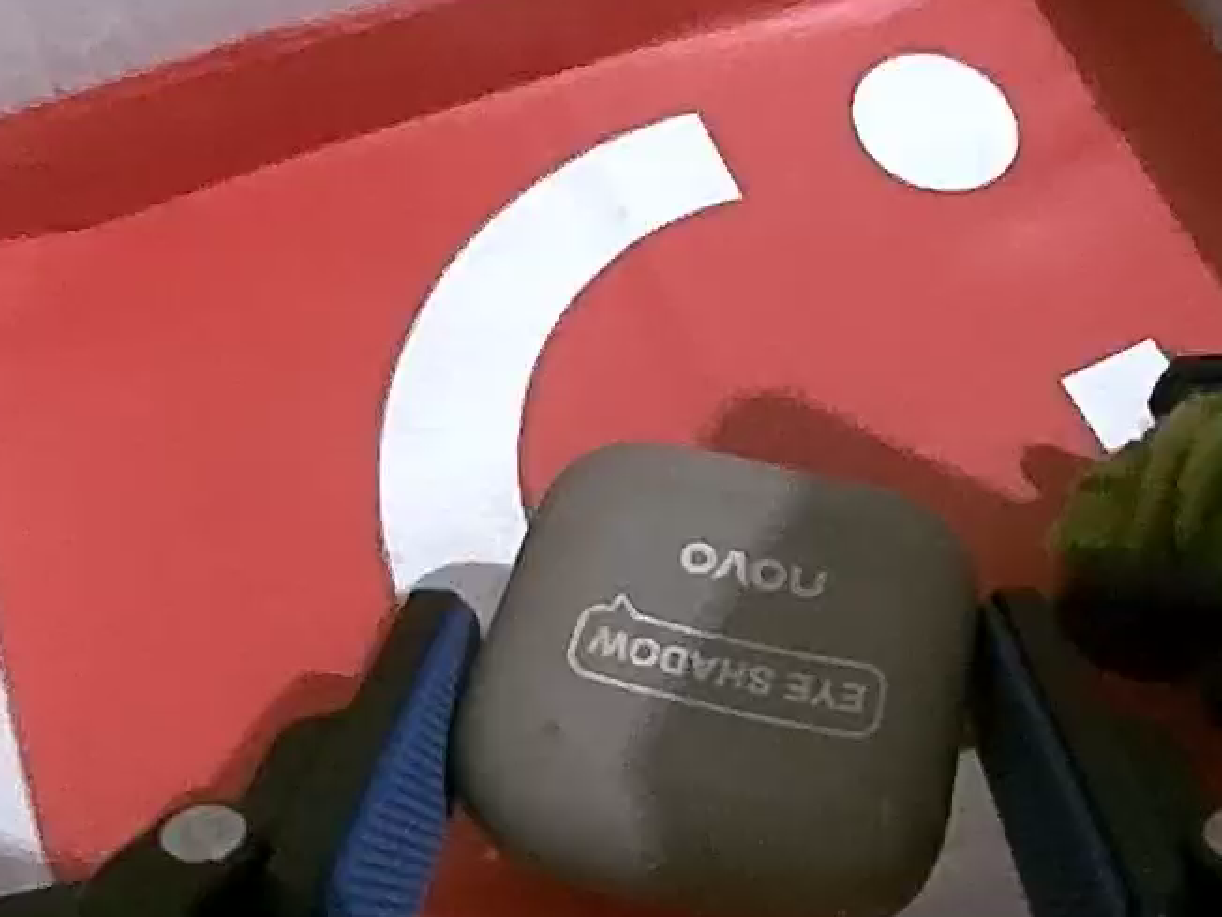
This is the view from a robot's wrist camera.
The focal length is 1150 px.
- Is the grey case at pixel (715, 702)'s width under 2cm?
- No.
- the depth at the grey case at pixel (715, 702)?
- 103mm.
